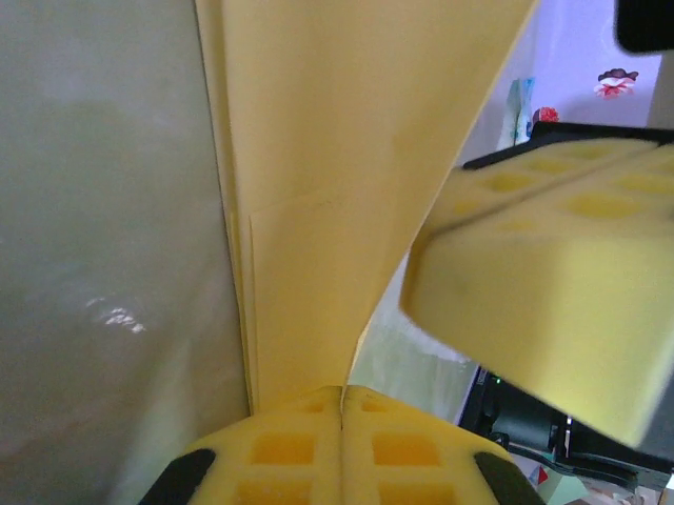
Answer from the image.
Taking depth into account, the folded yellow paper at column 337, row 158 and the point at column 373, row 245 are 1.8 centimetres apart.
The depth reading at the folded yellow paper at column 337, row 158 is 7.3 centimetres.
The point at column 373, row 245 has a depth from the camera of 8.0 centimetres.
